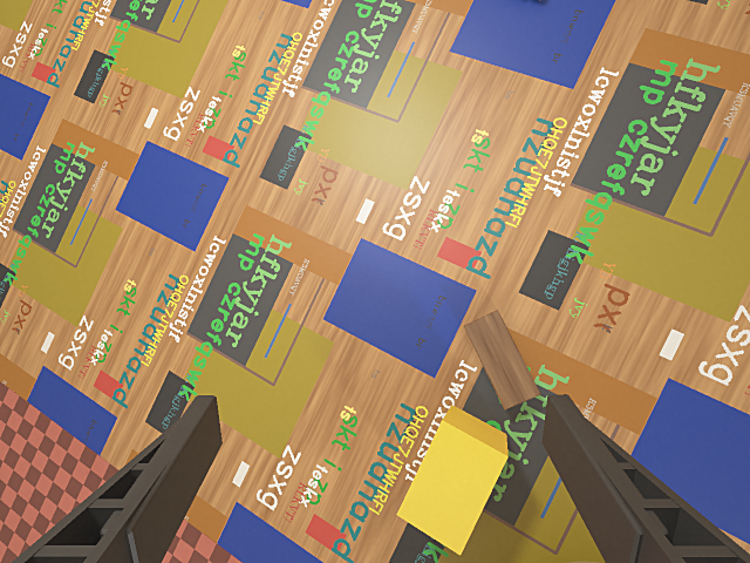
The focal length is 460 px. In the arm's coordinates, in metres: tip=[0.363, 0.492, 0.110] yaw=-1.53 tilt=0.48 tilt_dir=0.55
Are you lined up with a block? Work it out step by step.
Block: pixel (502, 360)
Where the gripper would land: (446, 369)
Error right in the picture ≈ 0.030 m
Error up in the picture ≈ 0.006 m
Picture right, in the arm's axes = (cos(yaw), sin(yaw)) = (cos(-1.53), sin(-1.53)) = (0.041, -0.999)
Picture up, in the arm's axes = (-sin(yaw), cos(yaw)) = (0.999, 0.041)
Move = error right × picture right + error up × picture up = 0.030 × (0.041, -0.999) + 0.006 × (0.999, 0.041) = (0.007, -0.030) m
Target = tip + move = (0.363, 0.492) + (0.007, -0.030) = (0.370, 0.462) m
Length of the move = √(0.007² + (-0.030)²) = 0.031 m
Lined up (within 0.02 m)? 0.031 ≥ 0.02, so no
